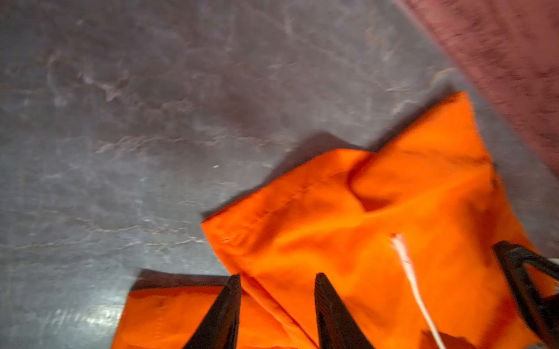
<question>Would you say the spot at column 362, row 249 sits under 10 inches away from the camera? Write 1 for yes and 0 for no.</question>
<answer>1</answer>
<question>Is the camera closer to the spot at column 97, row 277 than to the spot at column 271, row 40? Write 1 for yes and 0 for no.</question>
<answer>1</answer>
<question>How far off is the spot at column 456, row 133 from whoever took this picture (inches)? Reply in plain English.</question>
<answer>Roughly 8.7 inches from the viewpoint.</answer>
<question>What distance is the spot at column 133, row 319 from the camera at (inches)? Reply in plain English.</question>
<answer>5.0 inches.</answer>
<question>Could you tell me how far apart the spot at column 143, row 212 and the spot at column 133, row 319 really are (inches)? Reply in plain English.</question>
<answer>Just about 2.5 inches.</answer>
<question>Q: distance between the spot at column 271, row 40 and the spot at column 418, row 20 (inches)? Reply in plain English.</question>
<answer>That's roughly 7.0 inches.</answer>
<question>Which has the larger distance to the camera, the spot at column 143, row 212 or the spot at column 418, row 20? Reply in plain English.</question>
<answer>It would be the spot at column 418, row 20.</answer>
